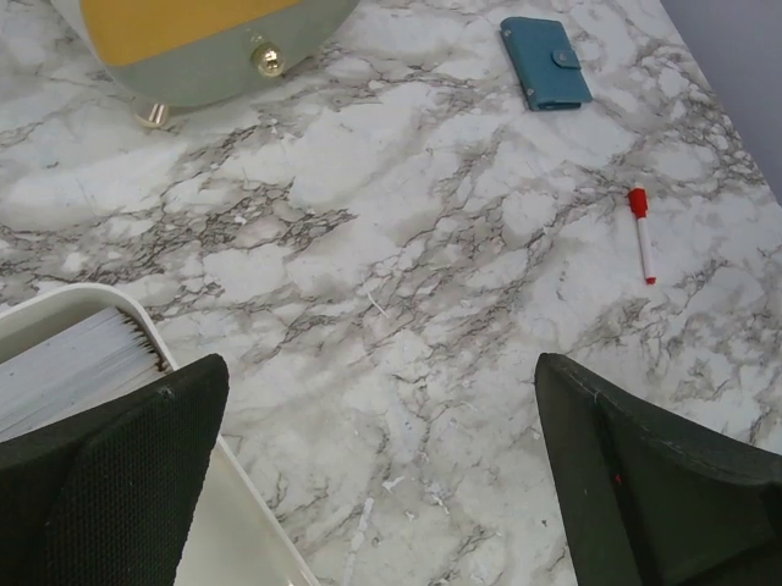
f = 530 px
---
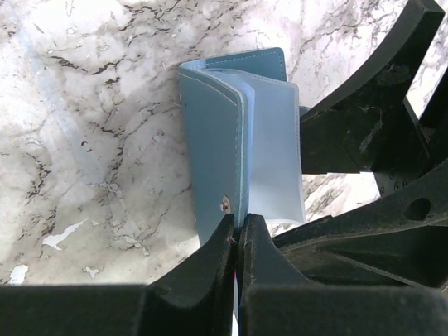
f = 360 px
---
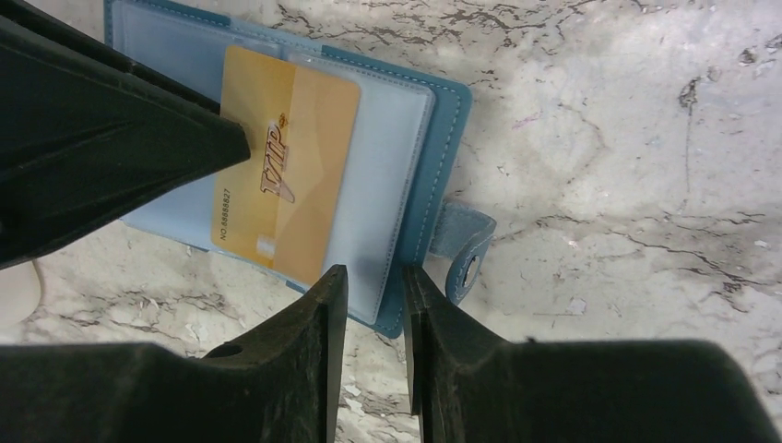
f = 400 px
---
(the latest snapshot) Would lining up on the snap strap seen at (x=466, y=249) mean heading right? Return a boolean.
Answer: True
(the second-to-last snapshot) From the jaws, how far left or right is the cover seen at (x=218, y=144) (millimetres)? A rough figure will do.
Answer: 10 to the left
